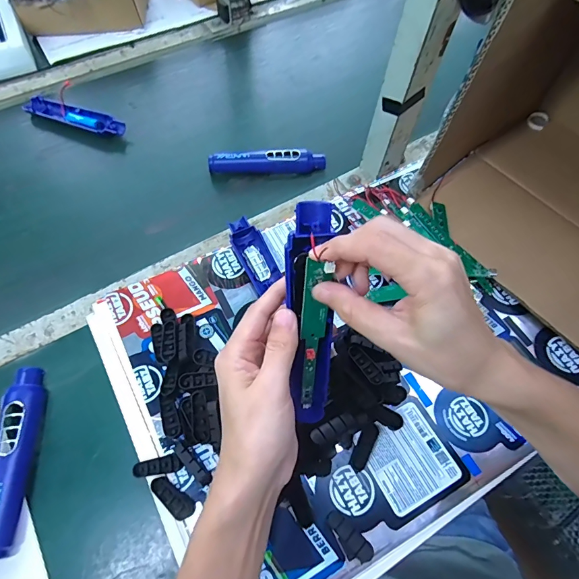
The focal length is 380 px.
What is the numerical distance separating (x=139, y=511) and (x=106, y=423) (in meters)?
0.10

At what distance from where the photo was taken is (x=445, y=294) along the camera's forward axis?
0.733ft

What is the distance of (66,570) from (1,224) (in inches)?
16.99

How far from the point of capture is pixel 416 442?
0.40 metres

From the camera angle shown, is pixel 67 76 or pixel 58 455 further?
pixel 67 76

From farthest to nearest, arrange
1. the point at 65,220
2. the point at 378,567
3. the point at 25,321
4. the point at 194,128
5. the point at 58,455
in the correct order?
1. the point at 194,128
2. the point at 65,220
3. the point at 25,321
4. the point at 58,455
5. the point at 378,567

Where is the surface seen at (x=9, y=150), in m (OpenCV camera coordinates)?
(-0.422, -0.209, 0.575)

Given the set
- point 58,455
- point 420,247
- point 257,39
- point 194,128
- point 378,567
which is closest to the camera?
point 420,247

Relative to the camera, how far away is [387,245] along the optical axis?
0.740 ft

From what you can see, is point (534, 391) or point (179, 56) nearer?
point (534, 391)

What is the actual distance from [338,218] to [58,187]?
413 millimetres

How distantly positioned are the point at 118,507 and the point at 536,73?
2.404 ft

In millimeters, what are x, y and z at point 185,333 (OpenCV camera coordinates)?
(-114, 49, 422)

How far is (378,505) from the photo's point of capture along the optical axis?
0.37m

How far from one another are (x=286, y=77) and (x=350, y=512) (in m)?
0.69

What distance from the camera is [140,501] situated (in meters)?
0.37

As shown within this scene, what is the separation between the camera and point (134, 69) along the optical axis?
68.0cm

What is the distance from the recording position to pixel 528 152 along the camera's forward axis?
2.125ft

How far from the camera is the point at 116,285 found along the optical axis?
48.1cm

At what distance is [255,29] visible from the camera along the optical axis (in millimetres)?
770

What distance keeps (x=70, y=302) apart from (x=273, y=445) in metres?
0.35

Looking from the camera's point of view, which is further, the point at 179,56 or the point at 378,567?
the point at 179,56

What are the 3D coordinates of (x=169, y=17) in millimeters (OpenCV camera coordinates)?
(-228, -518, 730)
